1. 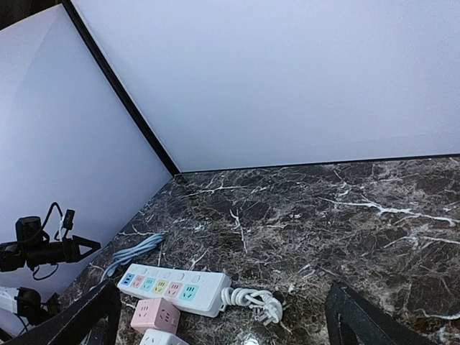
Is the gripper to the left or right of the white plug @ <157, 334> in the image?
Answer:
Right
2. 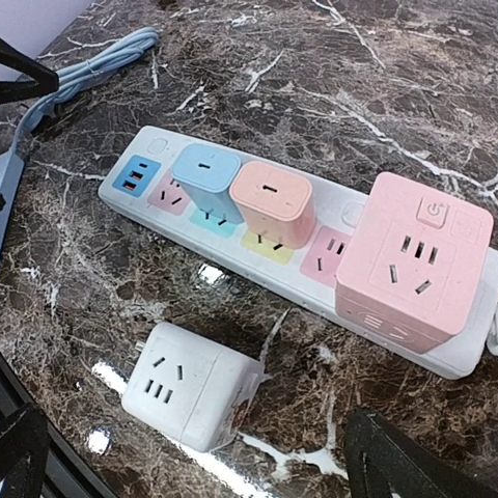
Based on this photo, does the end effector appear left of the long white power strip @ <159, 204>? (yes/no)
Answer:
No
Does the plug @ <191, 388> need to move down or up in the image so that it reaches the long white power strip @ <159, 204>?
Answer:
Up
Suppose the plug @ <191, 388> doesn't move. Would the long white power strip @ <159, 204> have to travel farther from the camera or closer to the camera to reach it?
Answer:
Closer
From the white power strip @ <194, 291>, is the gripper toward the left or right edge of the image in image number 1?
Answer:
Right
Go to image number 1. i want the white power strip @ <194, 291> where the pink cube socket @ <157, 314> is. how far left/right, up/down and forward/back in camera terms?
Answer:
Left 0.059 m; down 0.025 m; back 0.047 m
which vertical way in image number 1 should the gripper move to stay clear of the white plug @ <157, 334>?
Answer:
Up
